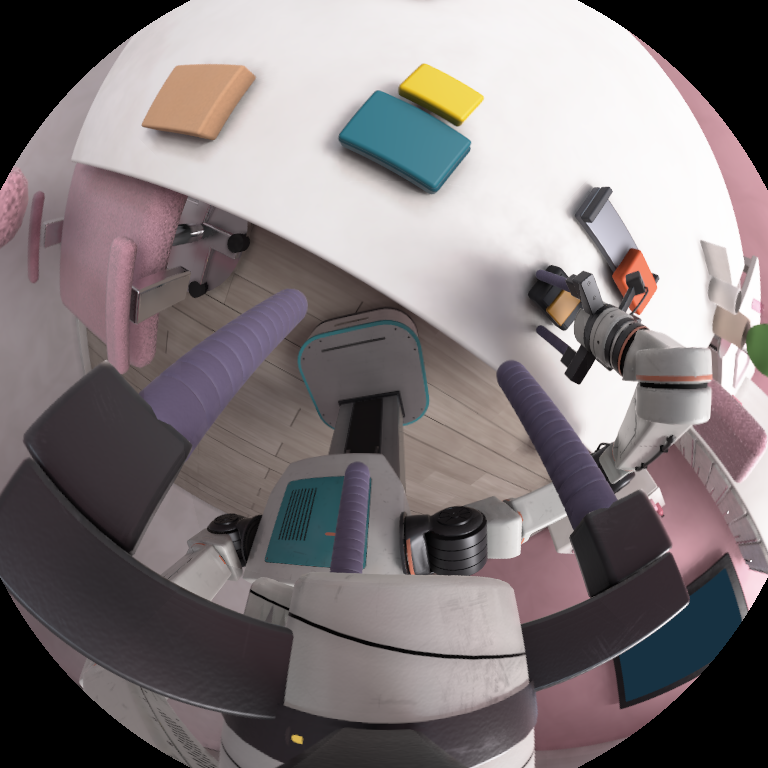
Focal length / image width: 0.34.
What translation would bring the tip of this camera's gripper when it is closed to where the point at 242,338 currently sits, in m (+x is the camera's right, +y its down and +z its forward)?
(-0.040, -0.015, -0.079)

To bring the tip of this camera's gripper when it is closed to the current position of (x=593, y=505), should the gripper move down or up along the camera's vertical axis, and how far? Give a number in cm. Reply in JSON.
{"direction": "down", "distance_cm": 3.2}

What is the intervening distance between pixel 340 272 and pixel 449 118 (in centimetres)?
91.9

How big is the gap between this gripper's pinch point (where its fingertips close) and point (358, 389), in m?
0.92

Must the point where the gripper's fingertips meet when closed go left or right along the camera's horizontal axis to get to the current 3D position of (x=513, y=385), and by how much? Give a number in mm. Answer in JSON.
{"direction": "right", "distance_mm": 57}

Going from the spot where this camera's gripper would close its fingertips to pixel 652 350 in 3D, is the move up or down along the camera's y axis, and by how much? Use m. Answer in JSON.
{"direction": "up", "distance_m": 0.031}

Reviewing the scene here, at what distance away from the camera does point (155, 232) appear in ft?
1.25

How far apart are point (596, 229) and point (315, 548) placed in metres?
0.69

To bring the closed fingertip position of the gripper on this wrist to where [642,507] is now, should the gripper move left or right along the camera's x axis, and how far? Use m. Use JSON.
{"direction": "right", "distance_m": 0.072}

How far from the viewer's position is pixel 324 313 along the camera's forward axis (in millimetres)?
1147

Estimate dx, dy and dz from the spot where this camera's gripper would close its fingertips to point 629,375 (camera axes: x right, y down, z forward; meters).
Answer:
(0.240, -0.011, 0.033)

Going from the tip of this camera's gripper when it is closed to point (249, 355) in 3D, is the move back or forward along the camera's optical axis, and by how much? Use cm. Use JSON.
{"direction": "back", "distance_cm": 7.9}

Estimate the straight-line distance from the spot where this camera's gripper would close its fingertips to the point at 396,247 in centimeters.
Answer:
26.7

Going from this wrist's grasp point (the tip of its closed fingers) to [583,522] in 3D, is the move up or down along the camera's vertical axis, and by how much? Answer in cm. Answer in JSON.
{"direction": "down", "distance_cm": 3.6}

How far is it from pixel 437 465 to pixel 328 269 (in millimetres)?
1380

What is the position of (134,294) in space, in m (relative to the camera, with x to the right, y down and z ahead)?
(-0.583, -0.209, 0.378)

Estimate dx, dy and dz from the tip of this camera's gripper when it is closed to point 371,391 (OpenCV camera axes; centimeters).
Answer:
(-5.3, 2.8, 91.8)

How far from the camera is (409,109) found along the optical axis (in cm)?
18.2

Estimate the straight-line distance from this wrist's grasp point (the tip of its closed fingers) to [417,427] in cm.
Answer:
139.7

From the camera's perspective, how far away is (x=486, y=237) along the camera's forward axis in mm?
309
